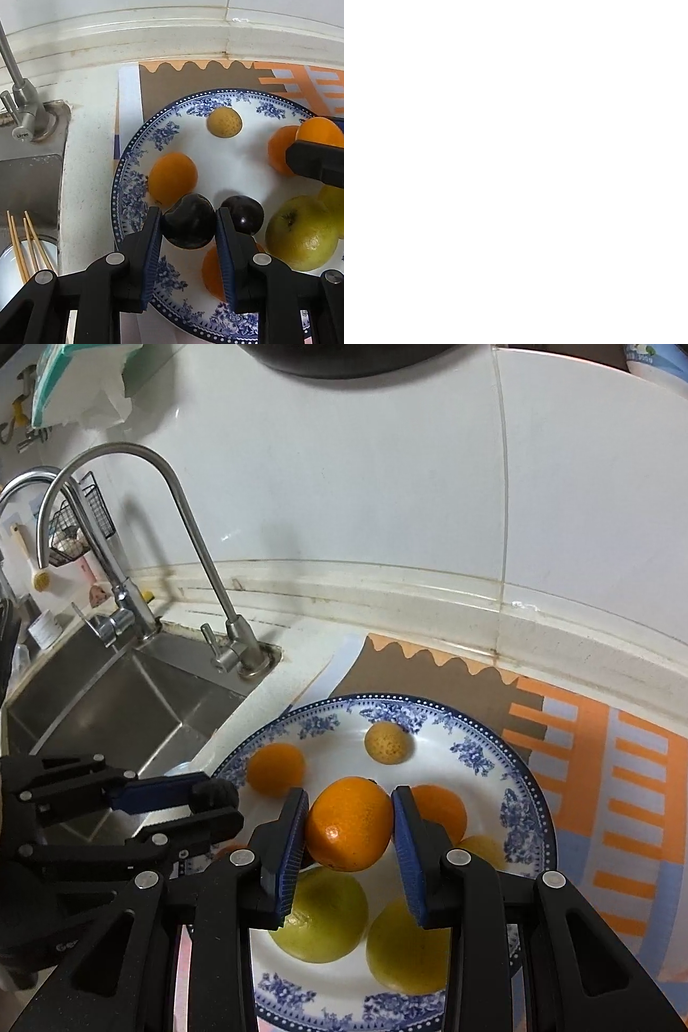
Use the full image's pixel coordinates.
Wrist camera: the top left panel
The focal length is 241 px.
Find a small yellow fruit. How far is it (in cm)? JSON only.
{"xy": [224, 122], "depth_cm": 19.0}
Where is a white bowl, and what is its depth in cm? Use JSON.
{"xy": [3, 282], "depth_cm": 21.9}
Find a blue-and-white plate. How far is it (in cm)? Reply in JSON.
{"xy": [132, 185], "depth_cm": 16.3}
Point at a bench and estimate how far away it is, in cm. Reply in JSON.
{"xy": [90, 91], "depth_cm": 23.2}
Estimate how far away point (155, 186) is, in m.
0.150
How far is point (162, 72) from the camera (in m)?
0.243
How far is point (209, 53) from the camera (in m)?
0.276
